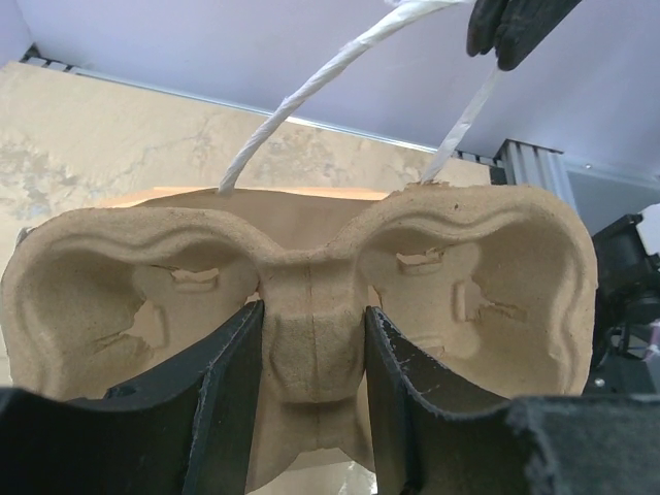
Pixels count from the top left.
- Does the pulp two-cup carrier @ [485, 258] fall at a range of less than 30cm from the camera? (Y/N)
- Y
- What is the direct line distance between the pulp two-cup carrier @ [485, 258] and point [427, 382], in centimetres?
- Roughly 10.0cm
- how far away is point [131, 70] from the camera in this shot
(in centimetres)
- Roughly 59.5cm
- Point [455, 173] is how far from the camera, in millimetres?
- Roughly 591mm
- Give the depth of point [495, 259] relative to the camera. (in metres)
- Roughly 0.166m
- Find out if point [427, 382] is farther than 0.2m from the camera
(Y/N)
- N
